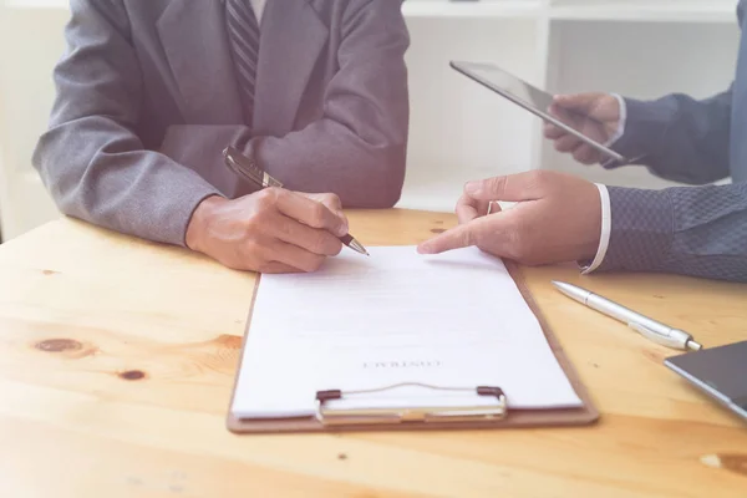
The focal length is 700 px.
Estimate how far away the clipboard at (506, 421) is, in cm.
46.4
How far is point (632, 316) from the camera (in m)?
0.602
